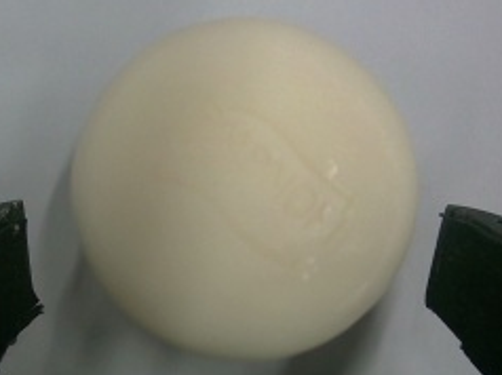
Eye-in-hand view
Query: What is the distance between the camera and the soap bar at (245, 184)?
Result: Roughly 3.2 inches.
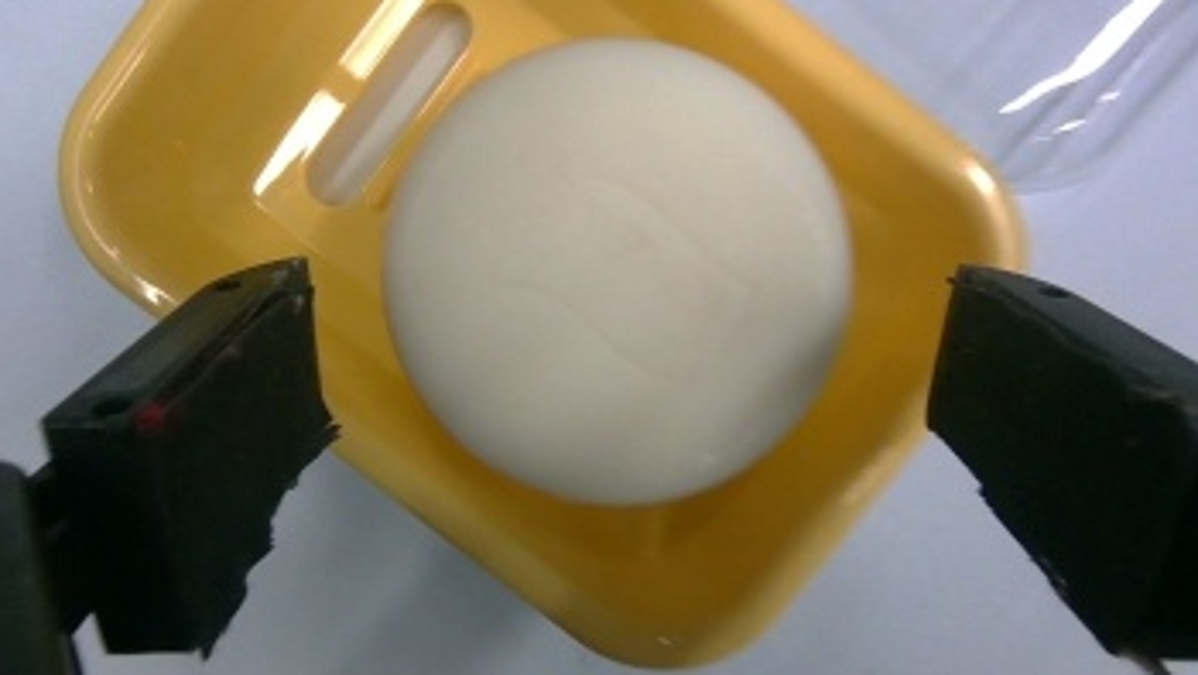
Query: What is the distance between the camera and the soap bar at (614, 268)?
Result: Roughly 4.0 inches.
